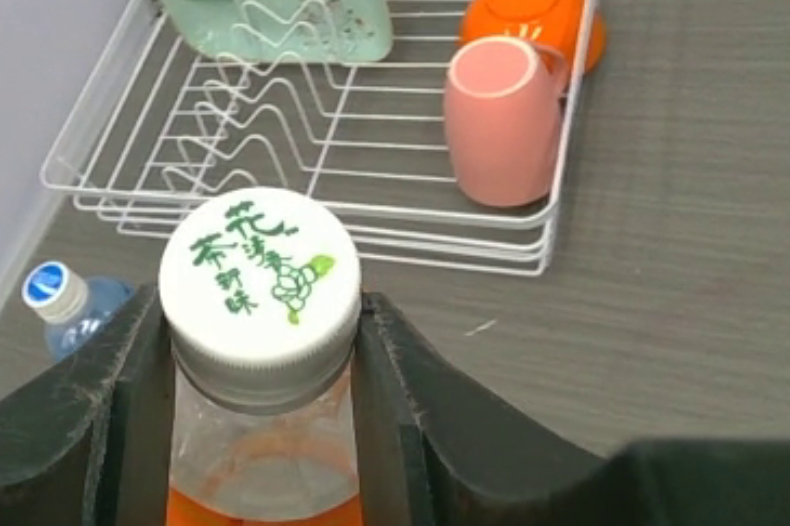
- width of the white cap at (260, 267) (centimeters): 2.9
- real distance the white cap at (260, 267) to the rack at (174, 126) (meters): 0.692
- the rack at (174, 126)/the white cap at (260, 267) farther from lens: rack
